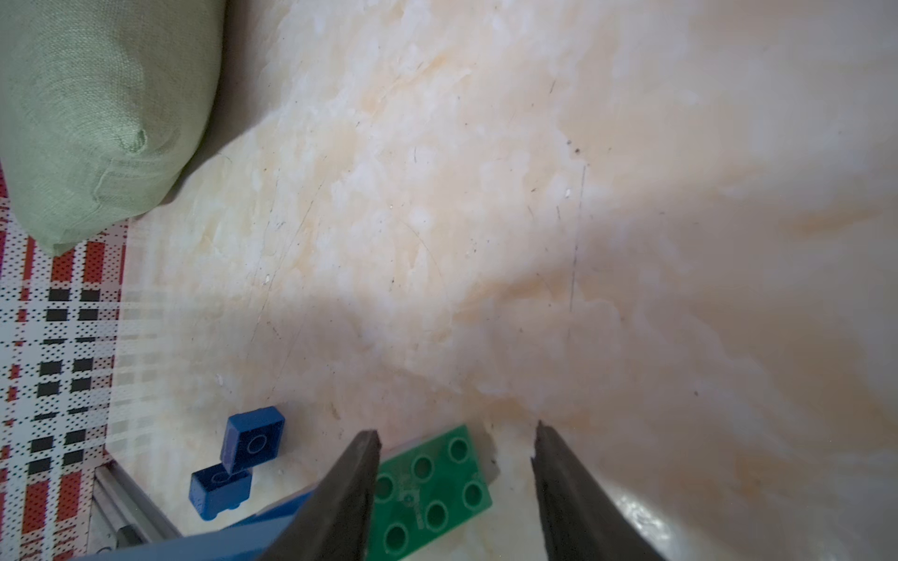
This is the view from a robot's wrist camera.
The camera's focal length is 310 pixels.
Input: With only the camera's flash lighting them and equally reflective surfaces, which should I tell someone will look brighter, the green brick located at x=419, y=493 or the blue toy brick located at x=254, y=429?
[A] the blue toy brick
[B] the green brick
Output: B
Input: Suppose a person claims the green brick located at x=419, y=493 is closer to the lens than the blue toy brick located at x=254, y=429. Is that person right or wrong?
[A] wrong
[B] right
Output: B
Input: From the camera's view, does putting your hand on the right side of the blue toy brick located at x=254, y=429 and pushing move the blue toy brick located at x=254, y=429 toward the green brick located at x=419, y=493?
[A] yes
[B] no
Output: B
